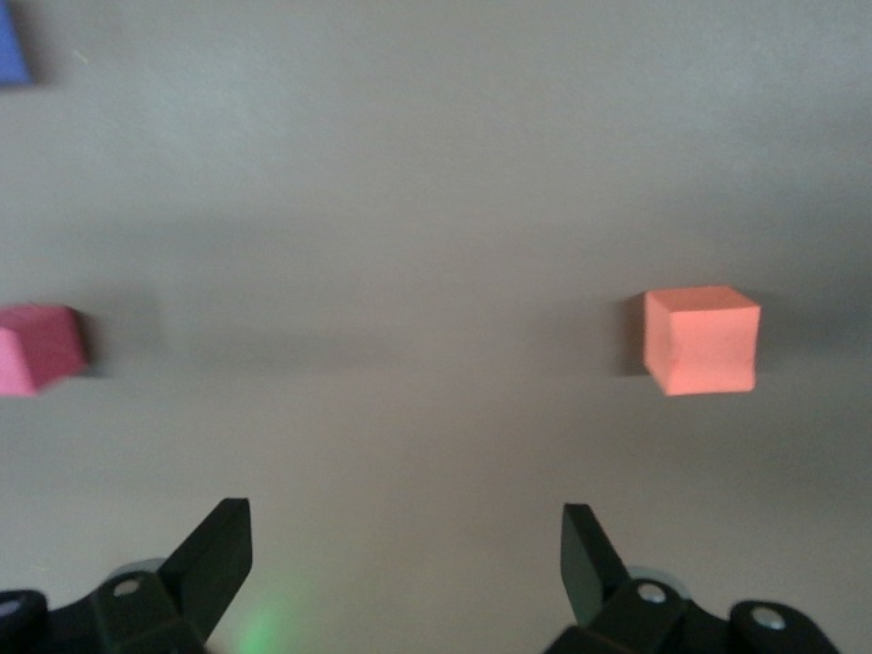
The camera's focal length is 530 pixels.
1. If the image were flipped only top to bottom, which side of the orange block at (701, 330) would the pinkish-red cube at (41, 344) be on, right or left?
Left.
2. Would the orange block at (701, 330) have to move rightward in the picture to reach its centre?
No.
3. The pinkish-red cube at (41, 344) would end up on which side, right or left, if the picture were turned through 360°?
Left.
